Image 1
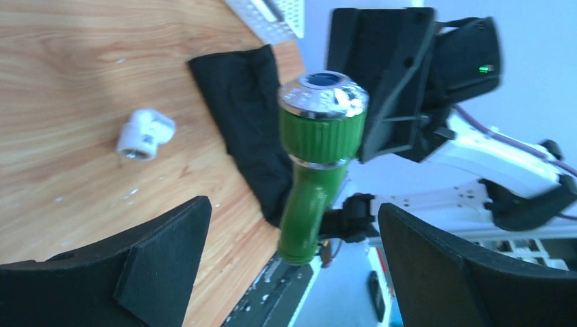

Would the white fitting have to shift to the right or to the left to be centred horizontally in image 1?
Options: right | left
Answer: right
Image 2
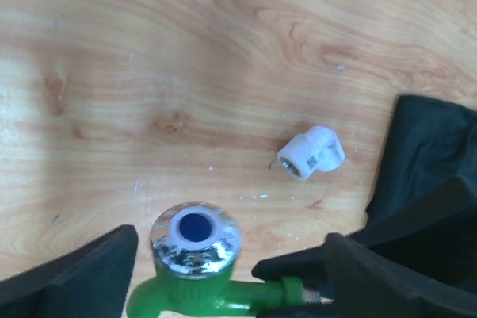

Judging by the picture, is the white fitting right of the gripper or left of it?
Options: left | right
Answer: right
